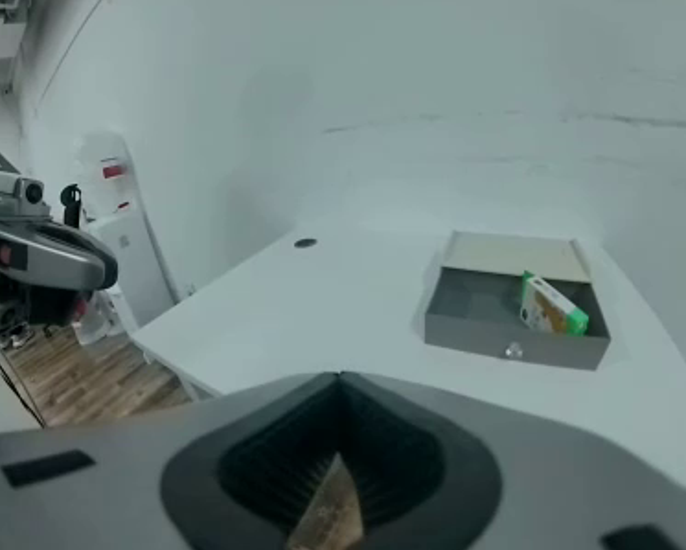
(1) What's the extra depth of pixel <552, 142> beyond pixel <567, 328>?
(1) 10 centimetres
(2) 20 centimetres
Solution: 2
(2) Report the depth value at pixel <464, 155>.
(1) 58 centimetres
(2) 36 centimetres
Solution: 1
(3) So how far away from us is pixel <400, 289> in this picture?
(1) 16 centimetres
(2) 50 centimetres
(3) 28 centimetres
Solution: 2
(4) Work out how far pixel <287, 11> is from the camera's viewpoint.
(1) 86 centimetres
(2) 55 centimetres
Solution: 2
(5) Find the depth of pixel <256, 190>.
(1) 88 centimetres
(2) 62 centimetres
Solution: 1
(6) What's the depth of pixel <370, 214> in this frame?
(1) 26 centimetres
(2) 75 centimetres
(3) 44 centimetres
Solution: 2
